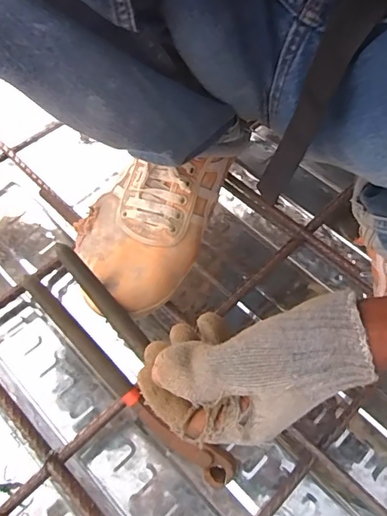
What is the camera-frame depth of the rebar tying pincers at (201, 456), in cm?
36.3
